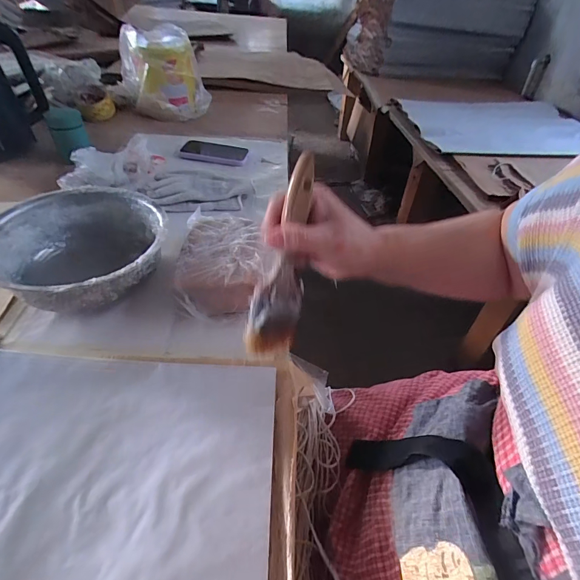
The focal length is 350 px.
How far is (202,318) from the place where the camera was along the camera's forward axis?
0.45m

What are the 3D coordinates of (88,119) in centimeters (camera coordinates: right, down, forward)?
(-53.2, -45.0, 93.6)

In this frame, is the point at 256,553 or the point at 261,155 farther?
the point at 261,155

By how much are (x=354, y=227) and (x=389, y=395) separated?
9.40 inches

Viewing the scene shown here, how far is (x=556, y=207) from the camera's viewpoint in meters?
0.28

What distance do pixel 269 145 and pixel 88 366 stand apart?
2.219ft

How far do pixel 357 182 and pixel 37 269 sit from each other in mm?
1940

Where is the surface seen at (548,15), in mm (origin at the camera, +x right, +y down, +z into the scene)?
(1059, -1126, 1451)

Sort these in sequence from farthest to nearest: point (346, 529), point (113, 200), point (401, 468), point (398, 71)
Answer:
point (398, 71)
point (113, 200)
point (346, 529)
point (401, 468)

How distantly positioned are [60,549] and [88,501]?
3.5 centimetres

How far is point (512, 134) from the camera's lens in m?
1.32

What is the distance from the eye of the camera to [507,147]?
1.28m

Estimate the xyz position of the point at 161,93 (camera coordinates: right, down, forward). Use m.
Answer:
(-0.343, -0.527, 0.947)

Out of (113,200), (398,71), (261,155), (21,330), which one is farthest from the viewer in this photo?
(398,71)

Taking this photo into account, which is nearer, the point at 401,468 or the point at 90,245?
the point at 401,468

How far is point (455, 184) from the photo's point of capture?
1.10 meters

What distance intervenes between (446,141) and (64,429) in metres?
1.39

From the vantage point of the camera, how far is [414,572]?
264mm

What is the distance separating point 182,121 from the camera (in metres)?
0.99

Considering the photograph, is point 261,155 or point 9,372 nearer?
point 9,372

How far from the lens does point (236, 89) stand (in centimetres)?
115.3

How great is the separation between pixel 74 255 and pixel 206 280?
9.85 inches

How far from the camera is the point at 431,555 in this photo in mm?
256
